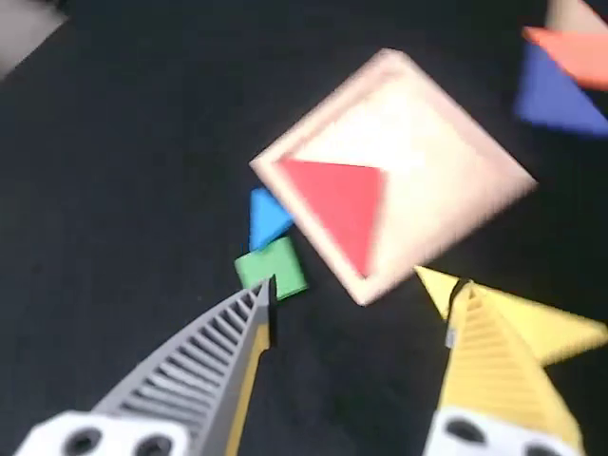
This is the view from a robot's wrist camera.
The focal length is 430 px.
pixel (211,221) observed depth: 0.31 metres.
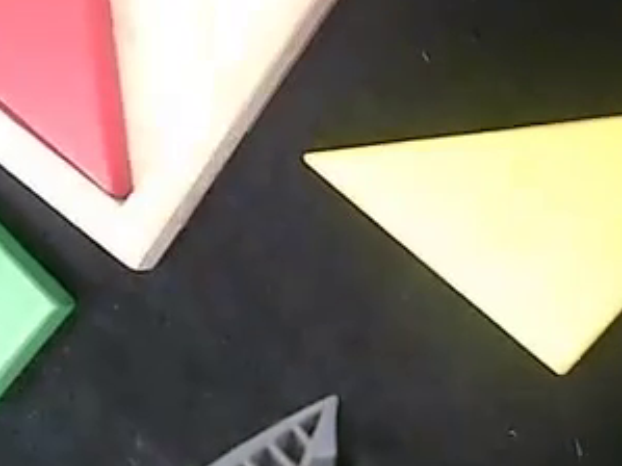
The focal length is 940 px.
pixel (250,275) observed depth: 0.21 metres.
